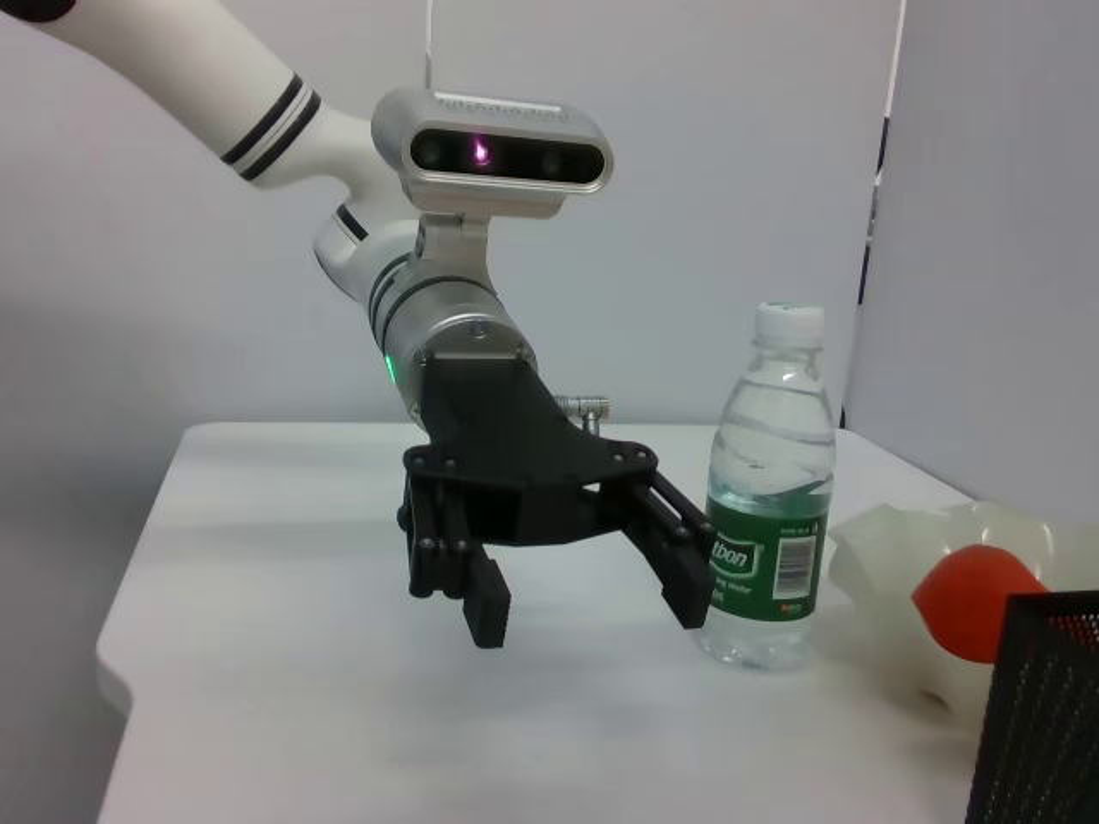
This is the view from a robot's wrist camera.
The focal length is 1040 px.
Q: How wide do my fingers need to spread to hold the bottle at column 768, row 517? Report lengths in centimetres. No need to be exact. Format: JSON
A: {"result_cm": 6}
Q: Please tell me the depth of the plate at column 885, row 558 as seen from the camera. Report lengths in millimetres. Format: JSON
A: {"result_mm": 572}
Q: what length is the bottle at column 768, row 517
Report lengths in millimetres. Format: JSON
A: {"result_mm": 179}
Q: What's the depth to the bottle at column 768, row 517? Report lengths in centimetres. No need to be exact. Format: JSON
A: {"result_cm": 49}
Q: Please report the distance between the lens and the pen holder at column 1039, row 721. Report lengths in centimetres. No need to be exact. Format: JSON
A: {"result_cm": 33}
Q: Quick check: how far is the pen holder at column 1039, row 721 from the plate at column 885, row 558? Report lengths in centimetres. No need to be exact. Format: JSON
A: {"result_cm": 24}
